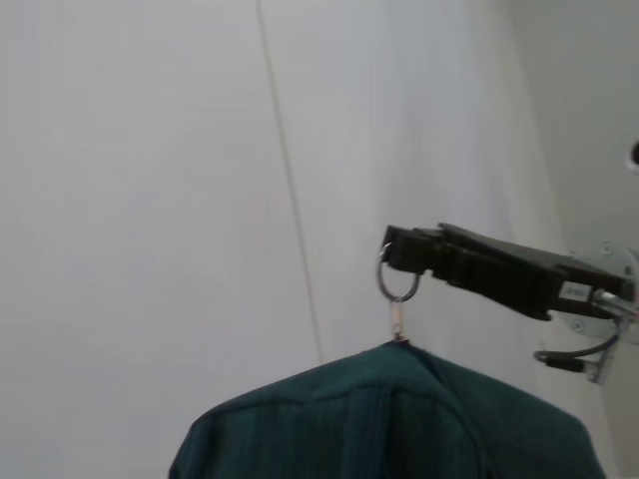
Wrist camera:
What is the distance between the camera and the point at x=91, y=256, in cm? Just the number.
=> 49.3
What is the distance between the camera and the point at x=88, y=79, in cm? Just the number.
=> 52.9
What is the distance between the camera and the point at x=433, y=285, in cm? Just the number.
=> 93.6
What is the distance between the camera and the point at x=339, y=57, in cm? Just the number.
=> 86.9
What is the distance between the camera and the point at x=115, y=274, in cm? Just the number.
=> 50.6
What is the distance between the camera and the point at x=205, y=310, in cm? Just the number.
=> 57.4
